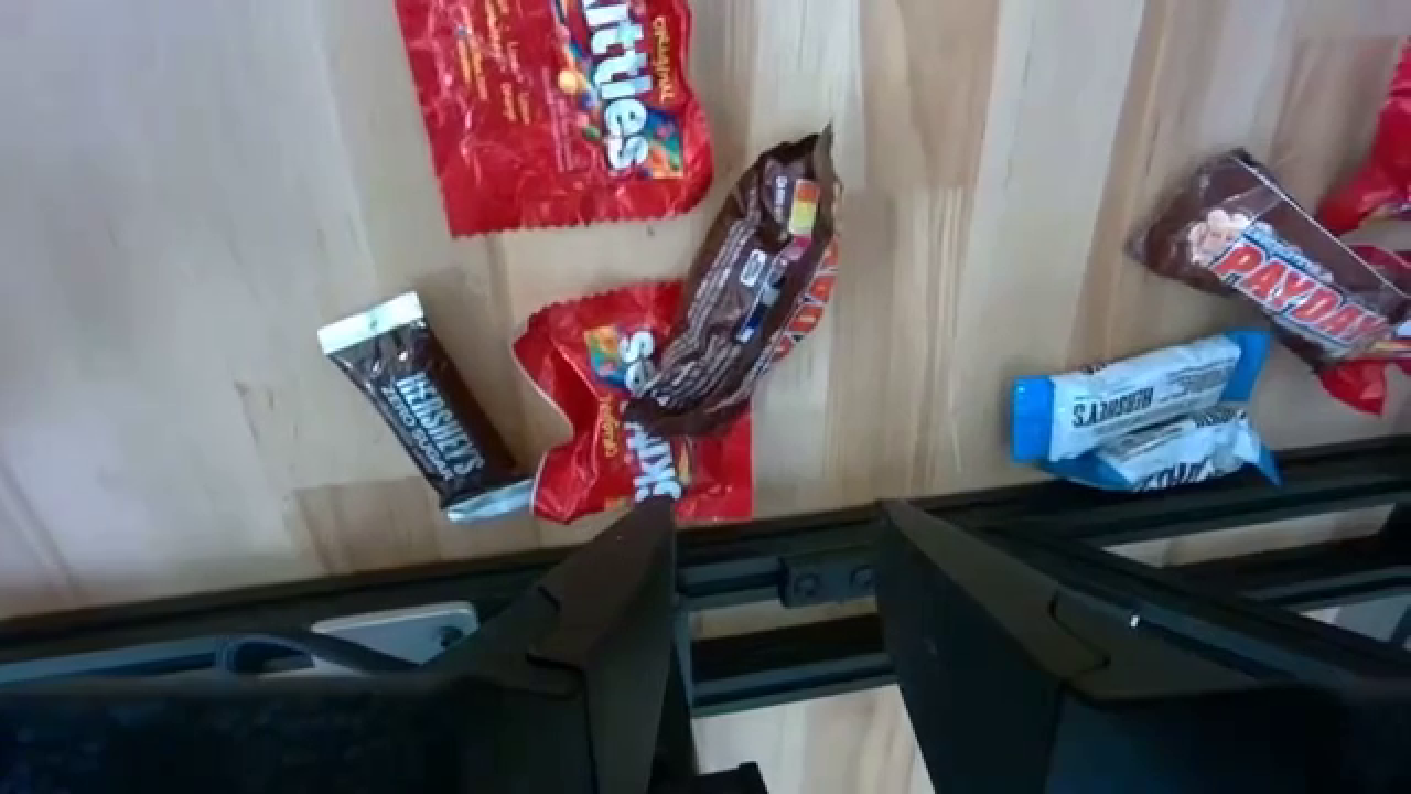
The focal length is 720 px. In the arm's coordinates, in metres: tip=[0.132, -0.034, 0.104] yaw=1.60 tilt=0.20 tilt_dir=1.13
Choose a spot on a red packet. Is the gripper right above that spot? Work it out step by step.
Red packet: pixel (583, 459)
Going straight down, the gripper lands at: (687, 325)
Error right in the image ~ -0.032 m
Error up in the image ~ -0.041 m
Image right, in the arm's axes = (cos(yaw), sin(yaw)) = (cos(1.60), sin(1.60)) = (-0.029, 1.000)
Image up, in the arm's axes = (-sin(yaw), cos(yaw)) = (-1.000, -0.029)
Move = error right * image right + error up * image up = -0.032 * (-0.029, 1.000) + (-0.041) * (-1.000, -0.029) = (0.042, -0.031) m
Goal = tip + move = (0.132, -0.034) + (0.042, -0.031) = (0.174, -0.065) m
Length of the move = sqrt(0.042**2 + (-0.031)**2) = 0.052 m
Lined up (within 0.02 m)? 0.052 >= 0.02, so no
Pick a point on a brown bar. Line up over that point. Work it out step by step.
Brown bar: pixel (750, 287)
Going straight down, the gripper lands at: (687, 325)
Error right in the image ~ 0.016 m
Error up in the image ~ 0.012 m
Image right, in the arm's axes = (cos(yaw), sin(yaw)) = (cos(1.60), sin(1.60)) = (-0.029, 1.000)
Image up, in the arm's axes = (-sin(yaw), cos(yaw)) = (-1.000, -0.029)
Move = error right * image right + error up * image up = 0.016 * (-0.029, 1.000) + 0.012 * (-1.000, -0.029) = (-0.012, 0.016) m
Goal = tip + move = (0.132, -0.034) + (-0.012, 0.016) = (0.120, -0.018) m
Length of the move = sqrt((-0.012)**2 + 0.016**2) = 0.02000 m
Lined up already (within 0.02 m)? 0.02000 >= 0.02, so no
